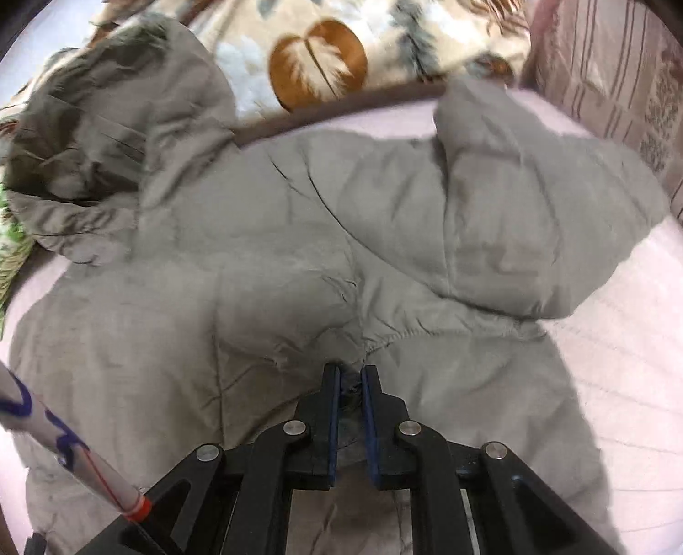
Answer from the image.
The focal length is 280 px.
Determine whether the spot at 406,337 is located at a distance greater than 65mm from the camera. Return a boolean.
True

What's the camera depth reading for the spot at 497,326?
135mm.

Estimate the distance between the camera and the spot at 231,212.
201mm.

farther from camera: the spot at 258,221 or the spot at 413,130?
The spot at 413,130.

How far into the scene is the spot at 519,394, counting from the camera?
113mm.

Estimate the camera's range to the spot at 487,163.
131mm.

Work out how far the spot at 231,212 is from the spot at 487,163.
179mm.

